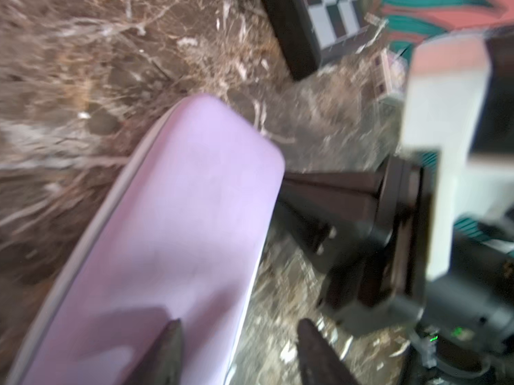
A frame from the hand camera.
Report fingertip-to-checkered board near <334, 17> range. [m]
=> About 0.286 m
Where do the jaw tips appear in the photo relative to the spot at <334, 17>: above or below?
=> Below
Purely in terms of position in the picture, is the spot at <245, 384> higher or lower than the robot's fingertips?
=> Lower
